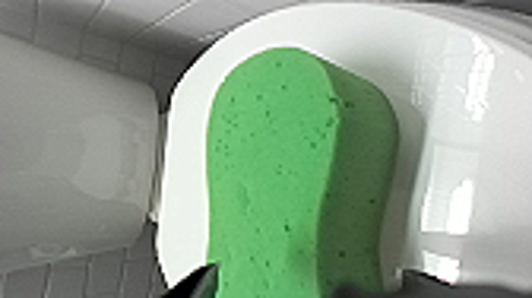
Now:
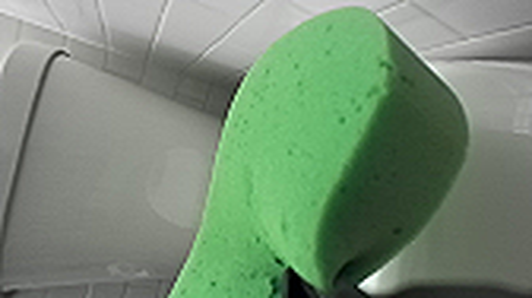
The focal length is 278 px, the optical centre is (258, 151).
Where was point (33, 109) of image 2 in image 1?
out of view
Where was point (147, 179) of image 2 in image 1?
[56, 151]
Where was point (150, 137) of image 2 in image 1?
[52, 104]
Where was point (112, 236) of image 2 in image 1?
[23, 218]
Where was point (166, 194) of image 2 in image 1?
[83, 166]
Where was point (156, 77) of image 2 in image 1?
[53, 35]
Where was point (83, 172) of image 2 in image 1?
out of view
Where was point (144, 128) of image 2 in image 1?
[42, 93]
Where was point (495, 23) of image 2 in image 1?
out of view
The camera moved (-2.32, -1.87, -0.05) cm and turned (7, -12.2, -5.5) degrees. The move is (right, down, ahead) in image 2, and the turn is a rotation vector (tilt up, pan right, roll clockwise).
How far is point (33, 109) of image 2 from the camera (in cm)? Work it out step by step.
Match in image 1: out of view, so can't triangulate
Depth by eye ≈ 41.3 cm
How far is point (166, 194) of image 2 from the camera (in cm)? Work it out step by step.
Match in image 1: (83, 166)
Lens distortion: small
Without the rotation = (83, 166) rotated by (-7, 12.2, 5.5) degrees = (153, 185)
Disparity in x = 153 - 166 = -13 px
Pixels from centre = 153 - 258 = -105 px
Depth = (focal length * move right - pixels from centre * move ahead) / disparity = (278 * (-2.32) - (-105) * (-0.05)) / (-13) = (-644.96 - 5.25) / (-13) = -650.21 / (-13) = 50.0 cm
